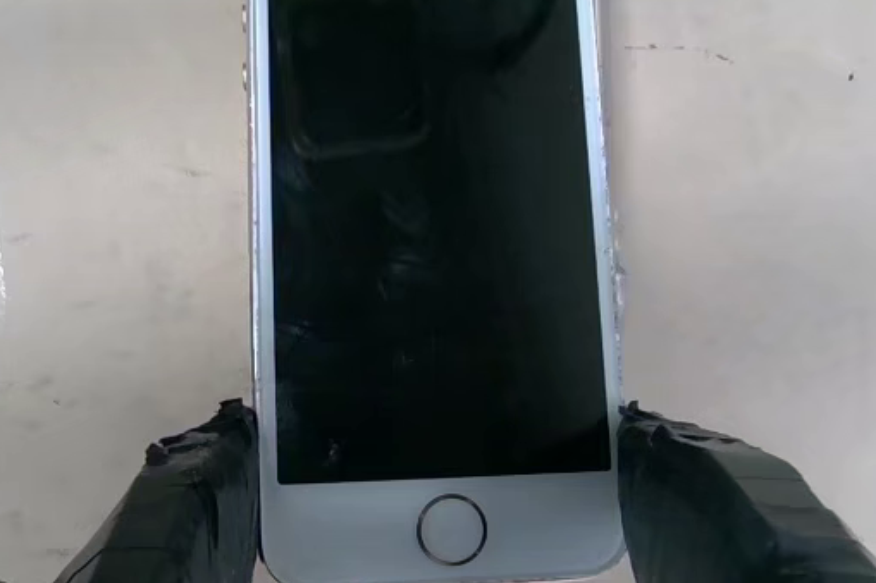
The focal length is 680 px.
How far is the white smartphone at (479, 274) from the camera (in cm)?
10.3
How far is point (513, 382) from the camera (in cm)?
10.0
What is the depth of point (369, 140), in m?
0.103
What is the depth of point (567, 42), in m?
0.106
